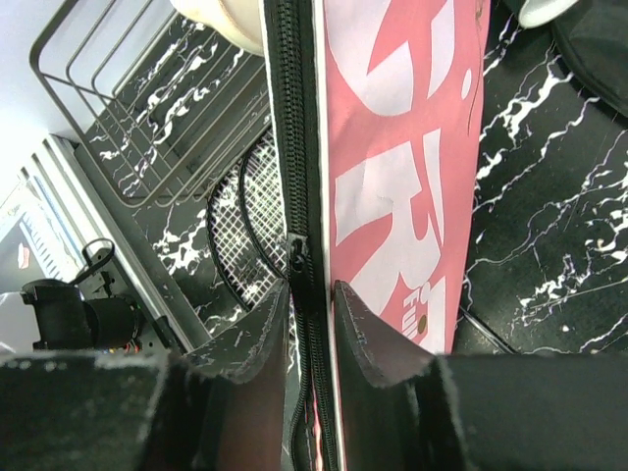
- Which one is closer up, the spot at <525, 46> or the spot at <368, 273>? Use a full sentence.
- Of the spot at <525, 46> and the spot at <368, 273>, the one in front from the camera's view is the spot at <368, 273>.
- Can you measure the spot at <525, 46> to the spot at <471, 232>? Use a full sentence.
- Between the spot at <525, 46> and the spot at <471, 232>, the distance is 17.7 cm.
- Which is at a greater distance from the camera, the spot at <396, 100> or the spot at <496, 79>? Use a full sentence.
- For the spot at <396, 100> versus the spot at <496, 79>, the deeper object is the spot at <496, 79>.
